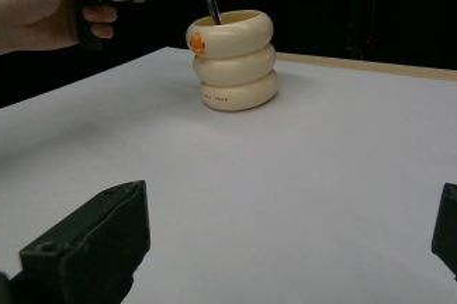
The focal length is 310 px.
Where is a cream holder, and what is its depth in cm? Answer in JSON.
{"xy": [232, 47], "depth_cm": 32.8}
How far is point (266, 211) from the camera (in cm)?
23.3
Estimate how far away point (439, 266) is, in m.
0.176
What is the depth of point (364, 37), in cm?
170.8
